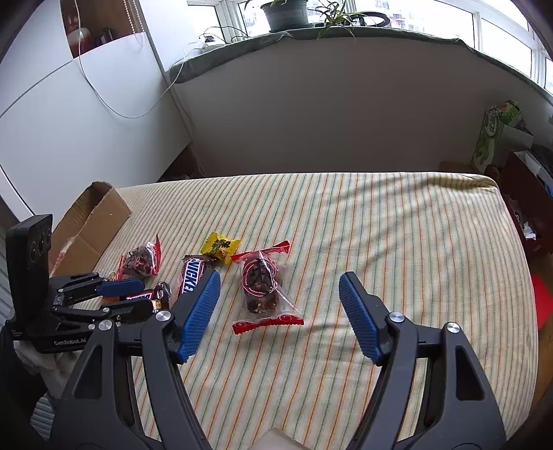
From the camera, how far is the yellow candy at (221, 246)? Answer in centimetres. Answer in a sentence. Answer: The range from the camera to the yellow candy at (221, 246) is 21.3 cm.
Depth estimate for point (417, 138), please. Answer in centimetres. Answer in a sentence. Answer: The distance from the camera to point (417, 138) is 54.5 cm.
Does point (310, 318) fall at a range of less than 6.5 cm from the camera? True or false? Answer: False
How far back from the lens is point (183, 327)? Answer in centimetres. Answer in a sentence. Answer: The estimated depth of point (183, 327) from the camera is 6.7 cm.
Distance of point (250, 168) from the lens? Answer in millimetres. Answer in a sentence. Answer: The distance from the camera to point (250, 168) is 830 mm.
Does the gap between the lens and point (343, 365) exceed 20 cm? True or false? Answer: False
